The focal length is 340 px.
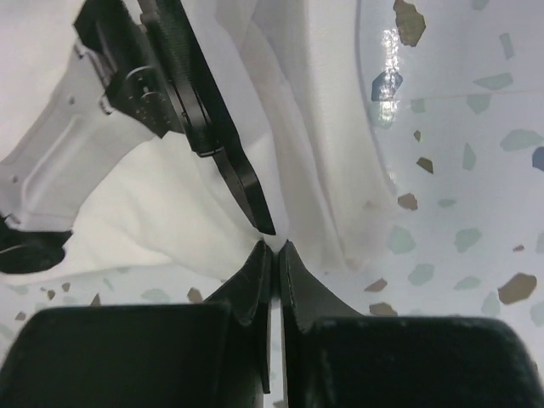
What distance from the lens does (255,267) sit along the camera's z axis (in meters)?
0.11

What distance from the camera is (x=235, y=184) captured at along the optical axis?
0.12 m

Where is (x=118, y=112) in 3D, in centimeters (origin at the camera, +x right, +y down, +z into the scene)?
(-7.9, -4.7, 16.3)

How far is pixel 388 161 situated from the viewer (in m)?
0.16

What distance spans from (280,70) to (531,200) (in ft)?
0.44

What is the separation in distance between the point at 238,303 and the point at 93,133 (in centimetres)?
13.8

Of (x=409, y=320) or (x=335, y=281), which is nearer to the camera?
(x=409, y=320)

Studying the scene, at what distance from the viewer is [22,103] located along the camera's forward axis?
0.546ft

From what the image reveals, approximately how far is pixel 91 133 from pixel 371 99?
14.0 cm

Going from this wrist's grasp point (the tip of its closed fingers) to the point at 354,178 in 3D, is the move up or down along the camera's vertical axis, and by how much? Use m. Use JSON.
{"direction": "up", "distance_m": 0.033}

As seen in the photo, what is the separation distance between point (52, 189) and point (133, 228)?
0.05m

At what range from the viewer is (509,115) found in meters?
0.15

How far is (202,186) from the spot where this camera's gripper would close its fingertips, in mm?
54

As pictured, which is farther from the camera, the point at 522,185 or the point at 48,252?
the point at 48,252

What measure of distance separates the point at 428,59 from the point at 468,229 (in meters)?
0.09

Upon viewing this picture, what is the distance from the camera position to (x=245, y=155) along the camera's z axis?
11.8cm

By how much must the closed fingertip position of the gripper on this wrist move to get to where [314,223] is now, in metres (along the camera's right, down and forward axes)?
(0.021, -0.010, 0.033)

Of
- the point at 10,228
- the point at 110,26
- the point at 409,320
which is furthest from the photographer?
the point at 10,228

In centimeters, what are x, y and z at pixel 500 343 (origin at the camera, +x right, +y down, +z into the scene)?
(2.1, 1.3, 3.2)

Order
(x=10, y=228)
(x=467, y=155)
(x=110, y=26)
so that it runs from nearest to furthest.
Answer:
(x=110, y=26) → (x=467, y=155) → (x=10, y=228)

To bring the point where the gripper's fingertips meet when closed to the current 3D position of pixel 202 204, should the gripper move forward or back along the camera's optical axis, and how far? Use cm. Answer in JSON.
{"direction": "forward", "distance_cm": 2.8}

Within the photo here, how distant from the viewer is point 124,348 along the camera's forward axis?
31mm

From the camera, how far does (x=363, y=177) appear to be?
0.543ft

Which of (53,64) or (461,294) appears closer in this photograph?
(53,64)

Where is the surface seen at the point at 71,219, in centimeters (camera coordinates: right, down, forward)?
(-12.0, 0.6, 19.3)

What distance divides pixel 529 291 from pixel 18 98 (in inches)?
11.18

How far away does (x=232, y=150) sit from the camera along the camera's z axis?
0.11m
